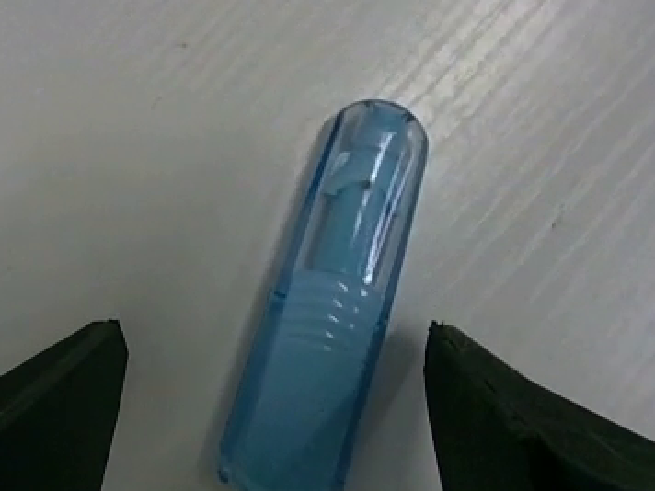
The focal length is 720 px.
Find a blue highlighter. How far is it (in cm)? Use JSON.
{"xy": [322, 315], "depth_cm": 14.0}
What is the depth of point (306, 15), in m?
0.148
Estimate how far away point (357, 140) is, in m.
0.141
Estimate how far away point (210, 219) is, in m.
0.149
